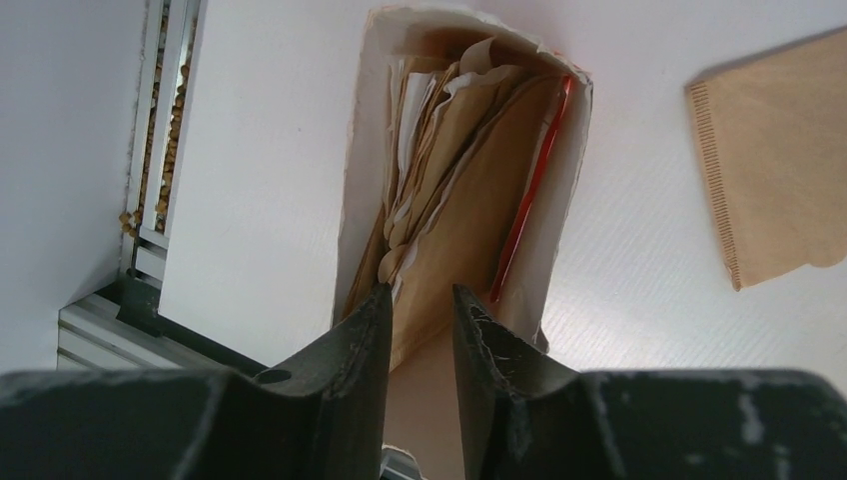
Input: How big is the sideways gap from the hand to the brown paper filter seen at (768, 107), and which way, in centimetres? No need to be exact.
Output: right 16 cm
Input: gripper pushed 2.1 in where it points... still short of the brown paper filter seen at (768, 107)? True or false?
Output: true
